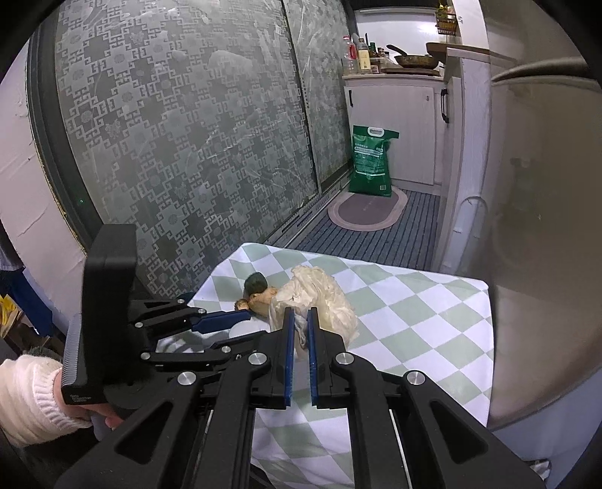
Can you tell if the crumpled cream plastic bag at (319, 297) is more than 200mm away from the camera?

no

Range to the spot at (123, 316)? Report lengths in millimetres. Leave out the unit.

86

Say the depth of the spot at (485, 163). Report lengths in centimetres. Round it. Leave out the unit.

33

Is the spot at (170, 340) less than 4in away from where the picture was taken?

no

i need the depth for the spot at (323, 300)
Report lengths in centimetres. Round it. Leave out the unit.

13

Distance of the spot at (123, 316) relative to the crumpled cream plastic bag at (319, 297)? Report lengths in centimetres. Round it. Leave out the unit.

11

